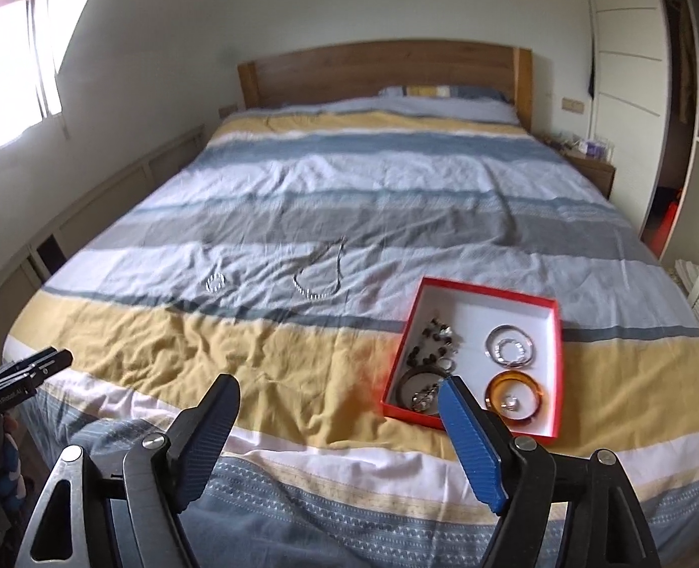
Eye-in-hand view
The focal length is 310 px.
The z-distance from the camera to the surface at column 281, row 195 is 81.1 cm.
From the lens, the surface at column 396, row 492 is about 24.7 cm away.
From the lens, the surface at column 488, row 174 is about 78.6 cm away.
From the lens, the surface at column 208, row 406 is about 8.7 cm away.
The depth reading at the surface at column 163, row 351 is 41.6 cm.
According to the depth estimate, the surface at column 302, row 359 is 40.0 cm from the camera.
